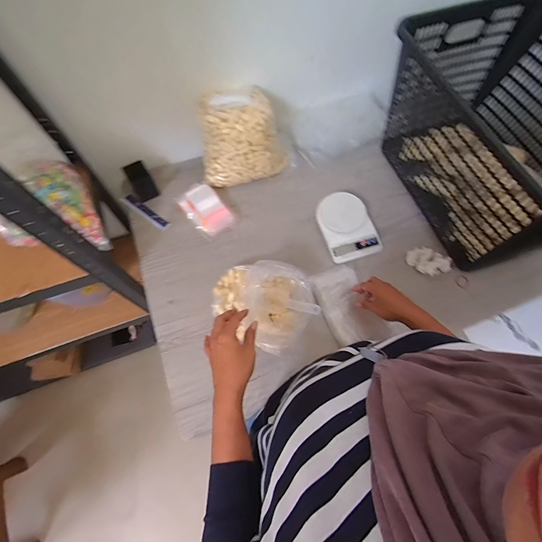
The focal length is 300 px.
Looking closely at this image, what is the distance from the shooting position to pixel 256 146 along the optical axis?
0.71 m

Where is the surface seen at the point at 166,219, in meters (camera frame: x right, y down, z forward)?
(-0.276, -0.136, 0.786)

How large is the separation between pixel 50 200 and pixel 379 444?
0.66 metres

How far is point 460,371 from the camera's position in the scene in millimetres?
260

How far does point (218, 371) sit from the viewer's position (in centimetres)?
44.2

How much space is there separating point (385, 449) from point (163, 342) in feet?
1.90

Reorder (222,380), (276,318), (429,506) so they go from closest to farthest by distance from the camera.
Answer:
(429,506), (222,380), (276,318)

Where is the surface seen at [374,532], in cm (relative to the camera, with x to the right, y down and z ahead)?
(5.9, 15.0, 17.1)

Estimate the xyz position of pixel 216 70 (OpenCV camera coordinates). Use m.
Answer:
(-0.129, -0.474, 0.706)

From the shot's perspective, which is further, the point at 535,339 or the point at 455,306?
the point at 535,339

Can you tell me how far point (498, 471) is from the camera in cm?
17.0

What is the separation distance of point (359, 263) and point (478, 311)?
31.9 cm

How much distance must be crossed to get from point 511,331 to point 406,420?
1.28m

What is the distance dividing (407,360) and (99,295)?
0.95 metres

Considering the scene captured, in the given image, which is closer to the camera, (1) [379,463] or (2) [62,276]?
(1) [379,463]

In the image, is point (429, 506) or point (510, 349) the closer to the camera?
point (429, 506)

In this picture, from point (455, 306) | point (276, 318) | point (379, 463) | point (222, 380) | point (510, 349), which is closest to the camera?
point (379, 463)

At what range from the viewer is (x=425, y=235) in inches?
31.30

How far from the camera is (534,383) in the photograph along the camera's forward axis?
23.2 cm

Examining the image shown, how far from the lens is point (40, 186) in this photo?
1.866 feet

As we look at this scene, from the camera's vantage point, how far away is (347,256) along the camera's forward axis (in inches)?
29.77

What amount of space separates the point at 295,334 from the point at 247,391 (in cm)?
16.1

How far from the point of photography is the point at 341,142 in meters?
0.87
